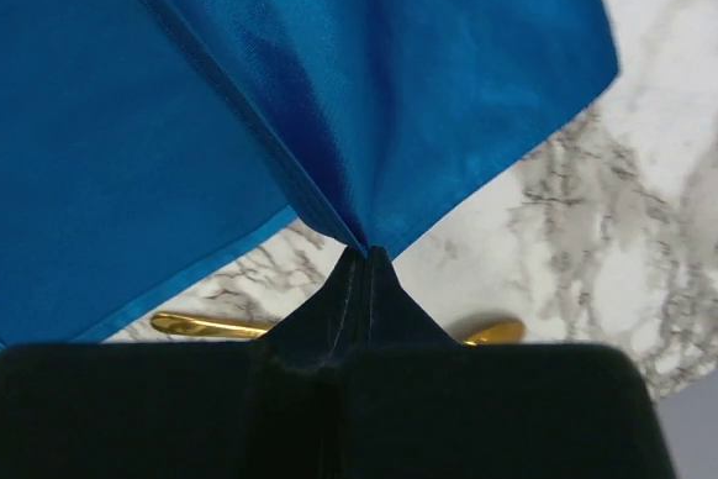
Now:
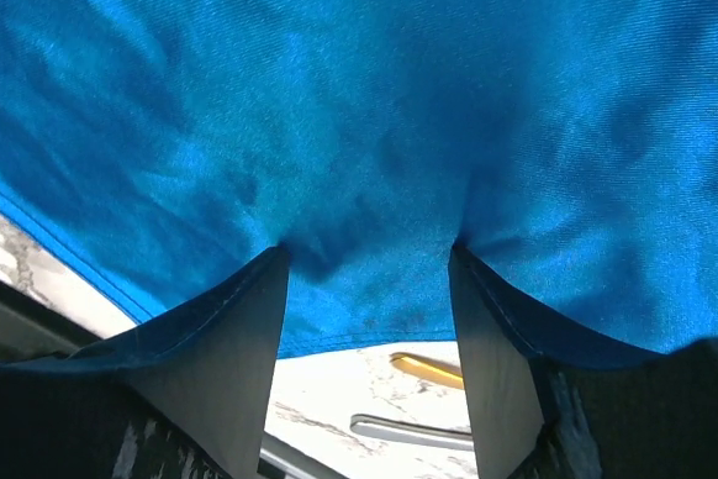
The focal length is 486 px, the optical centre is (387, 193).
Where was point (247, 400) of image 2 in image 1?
on the gripper
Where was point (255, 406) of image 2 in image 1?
on the gripper
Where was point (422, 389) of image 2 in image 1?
hidden
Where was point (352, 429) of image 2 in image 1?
hidden
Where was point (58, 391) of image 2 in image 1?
on the gripper
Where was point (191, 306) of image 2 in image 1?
on the gripper
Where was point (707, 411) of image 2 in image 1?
on the gripper
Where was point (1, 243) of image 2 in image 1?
out of view
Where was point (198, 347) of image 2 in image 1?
on the gripper
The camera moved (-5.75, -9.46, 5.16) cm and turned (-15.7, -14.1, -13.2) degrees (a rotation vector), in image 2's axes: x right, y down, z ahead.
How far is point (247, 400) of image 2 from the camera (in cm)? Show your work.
In image 1: it moves with the camera, so can't triangulate
Depth by eye ≈ 10.6 cm
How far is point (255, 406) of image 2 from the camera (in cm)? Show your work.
In image 1: it moves with the camera, so can't triangulate
Depth by eye ≈ 11.3 cm
